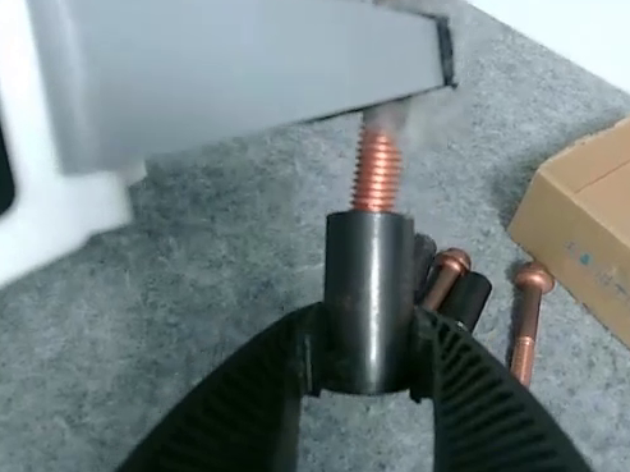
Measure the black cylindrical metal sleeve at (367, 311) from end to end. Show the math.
Physical size ~ 3.5 cm
Endpoints: (366, 393), (369, 213)
Size in the image = sqrt((369 - 366)**2 + (393 - 213)**2) = 180 px
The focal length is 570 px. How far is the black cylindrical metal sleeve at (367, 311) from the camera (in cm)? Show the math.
Distance from the camera = focal length * physical size / size in the image = 570 * 3.5 / 180 = 11.1 cm
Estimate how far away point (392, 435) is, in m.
0.24
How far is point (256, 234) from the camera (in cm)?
29.8
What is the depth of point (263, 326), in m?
0.26
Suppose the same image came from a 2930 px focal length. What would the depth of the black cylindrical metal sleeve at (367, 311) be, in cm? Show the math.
Distance from the camera = focal length * physical size / size in the image = 2930 * 3.5 / 180 = 57.0 cm
